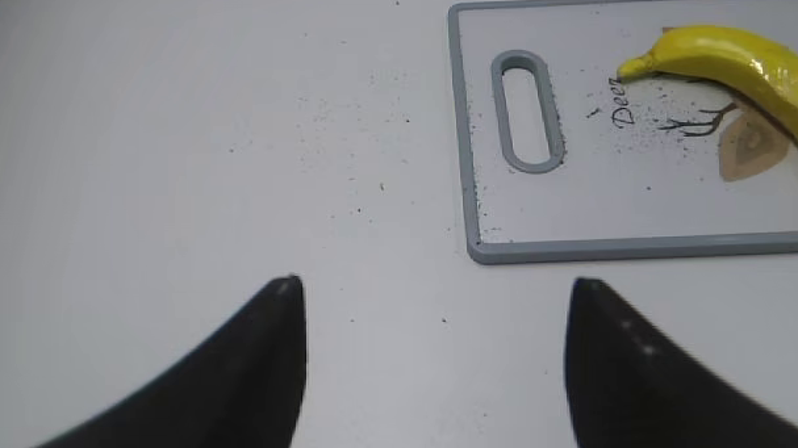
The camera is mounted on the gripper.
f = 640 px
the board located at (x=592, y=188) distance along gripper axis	0.260 metres
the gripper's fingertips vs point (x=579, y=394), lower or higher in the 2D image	Higher
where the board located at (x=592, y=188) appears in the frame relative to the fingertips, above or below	Above
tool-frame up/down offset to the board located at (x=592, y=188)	Down 0.084 metres
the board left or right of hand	Right
